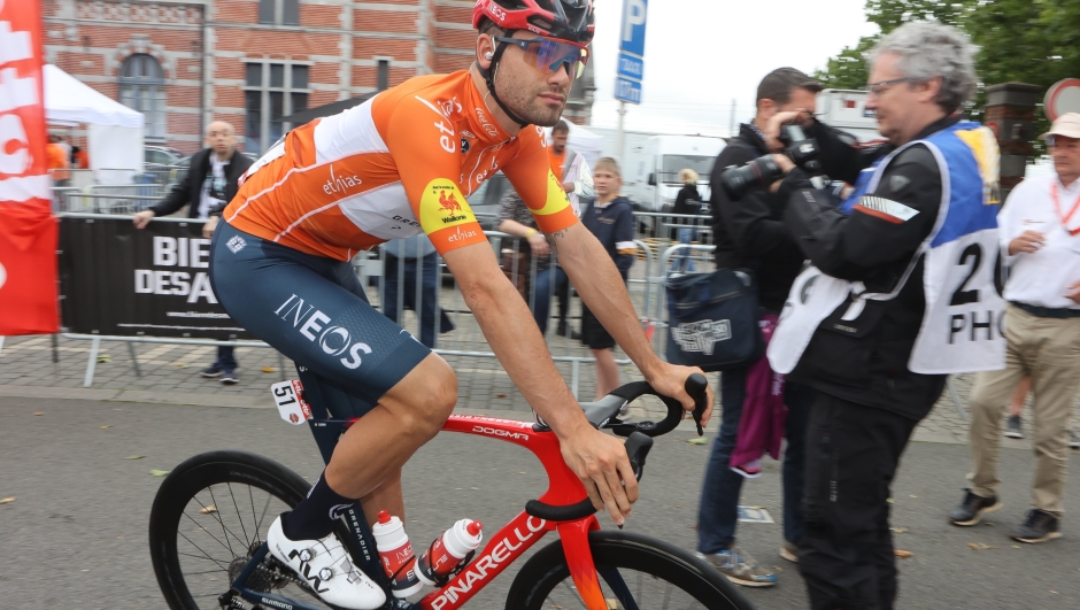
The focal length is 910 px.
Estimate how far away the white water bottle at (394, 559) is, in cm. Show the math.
Edge pixels: (381, 511), (411, 596)
Physical span ≈ 25.9 cm
Apparent span = √((411 − 381)² + (596 − 511)²) = 90 px
Depth = focal length × physical span / apparent span = 910 × 25.9 / 90 = 261.9 cm
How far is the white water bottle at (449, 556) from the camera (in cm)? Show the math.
Edge pixels: (419, 579), (481, 523)
Physical span ≈ 22.9 cm
Apparent span = √((481 − 419)² + (579 − 523)²) = 84 px
Depth = focal length × physical span / apparent span = 910 × 22.9 / 84 = 248.1 cm
